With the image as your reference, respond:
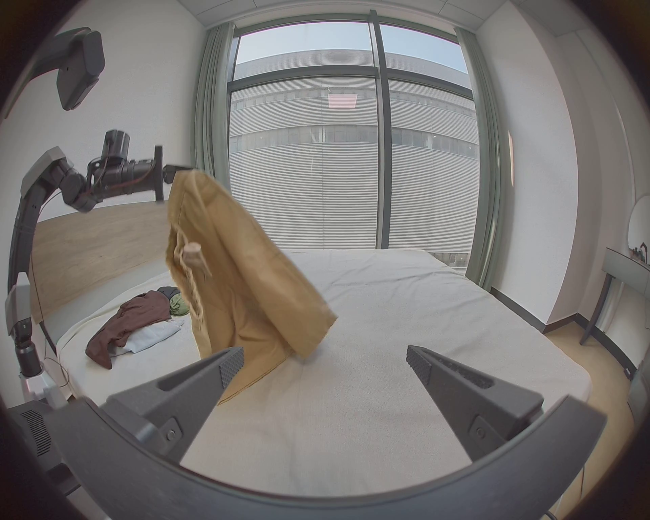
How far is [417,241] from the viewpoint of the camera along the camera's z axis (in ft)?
4.730

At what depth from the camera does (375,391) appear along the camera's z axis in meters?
0.307

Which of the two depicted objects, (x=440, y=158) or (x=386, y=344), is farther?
(x=440, y=158)

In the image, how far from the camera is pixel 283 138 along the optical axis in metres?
1.341

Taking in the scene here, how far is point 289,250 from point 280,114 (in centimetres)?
125.0

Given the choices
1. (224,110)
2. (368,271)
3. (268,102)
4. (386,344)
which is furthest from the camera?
(268,102)

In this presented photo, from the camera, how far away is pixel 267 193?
1485 millimetres

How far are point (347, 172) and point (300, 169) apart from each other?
1.345 ft

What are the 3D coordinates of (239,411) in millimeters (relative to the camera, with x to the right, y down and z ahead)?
(-169, 301, 261)

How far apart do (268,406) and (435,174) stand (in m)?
1.789

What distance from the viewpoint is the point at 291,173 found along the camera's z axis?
1433mm

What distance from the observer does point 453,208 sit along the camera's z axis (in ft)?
4.381

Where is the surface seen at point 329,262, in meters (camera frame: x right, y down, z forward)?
(0.031, 0.015, 1.113)

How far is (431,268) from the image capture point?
0.981 metres

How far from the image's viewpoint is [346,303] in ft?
2.151

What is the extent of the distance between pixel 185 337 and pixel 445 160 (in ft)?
6.661

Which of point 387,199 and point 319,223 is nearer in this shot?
point 387,199

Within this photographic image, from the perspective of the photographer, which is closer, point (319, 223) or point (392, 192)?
point (392, 192)

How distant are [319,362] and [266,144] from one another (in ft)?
5.540

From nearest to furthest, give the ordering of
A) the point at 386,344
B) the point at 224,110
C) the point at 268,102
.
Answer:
the point at 386,344
the point at 224,110
the point at 268,102

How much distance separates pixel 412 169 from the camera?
1271 millimetres

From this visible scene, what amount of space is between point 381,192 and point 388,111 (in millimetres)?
688

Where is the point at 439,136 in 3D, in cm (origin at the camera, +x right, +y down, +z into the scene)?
(101.8, -109.1, 116.4)
